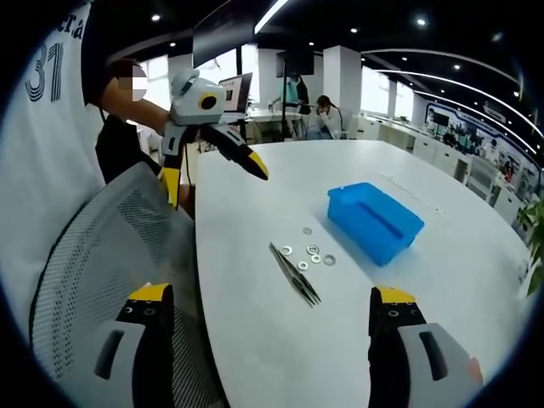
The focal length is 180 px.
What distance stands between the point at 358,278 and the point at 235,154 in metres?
0.264

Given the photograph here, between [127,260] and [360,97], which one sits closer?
[127,260]

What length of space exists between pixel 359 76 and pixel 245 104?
4393mm

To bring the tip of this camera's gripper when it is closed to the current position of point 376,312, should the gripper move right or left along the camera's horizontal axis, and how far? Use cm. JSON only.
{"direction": "right", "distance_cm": 5.4}

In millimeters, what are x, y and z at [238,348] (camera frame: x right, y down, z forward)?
(-38, 153, 150)

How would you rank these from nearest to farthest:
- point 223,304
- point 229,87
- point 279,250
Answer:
point 223,304 → point 279,250 → point 229,87

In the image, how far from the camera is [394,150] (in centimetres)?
88.6

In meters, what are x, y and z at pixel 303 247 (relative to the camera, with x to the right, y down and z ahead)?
(0.047, 0.064, 0.282)

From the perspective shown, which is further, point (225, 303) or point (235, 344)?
point (225, 303)

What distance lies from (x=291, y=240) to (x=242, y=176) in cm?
28.2

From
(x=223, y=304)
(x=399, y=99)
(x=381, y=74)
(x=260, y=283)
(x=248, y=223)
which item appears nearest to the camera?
(x=223, y=304)

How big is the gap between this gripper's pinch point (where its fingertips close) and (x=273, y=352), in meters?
0.095

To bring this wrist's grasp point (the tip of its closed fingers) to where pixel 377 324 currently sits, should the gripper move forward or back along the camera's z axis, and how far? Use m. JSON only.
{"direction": "back", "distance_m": 0.061}

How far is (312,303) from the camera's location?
20.0cm

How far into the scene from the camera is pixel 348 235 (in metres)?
0.299

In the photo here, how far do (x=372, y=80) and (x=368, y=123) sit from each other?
8.198ft

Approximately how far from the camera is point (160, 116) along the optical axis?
0.721 feet

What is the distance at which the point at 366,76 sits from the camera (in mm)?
3572

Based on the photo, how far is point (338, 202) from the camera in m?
0.305

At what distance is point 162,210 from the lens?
0.896 ft

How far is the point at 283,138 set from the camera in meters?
2.205

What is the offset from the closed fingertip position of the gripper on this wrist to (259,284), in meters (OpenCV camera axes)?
(-0.023, 0.040, 0.099)

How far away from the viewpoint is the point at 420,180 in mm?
523

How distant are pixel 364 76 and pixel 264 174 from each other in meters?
5.550

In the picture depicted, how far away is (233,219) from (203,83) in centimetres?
24.6

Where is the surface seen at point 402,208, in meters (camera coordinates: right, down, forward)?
(0.250, 0.001, 0.285)

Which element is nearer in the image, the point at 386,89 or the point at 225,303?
the point at 225,303
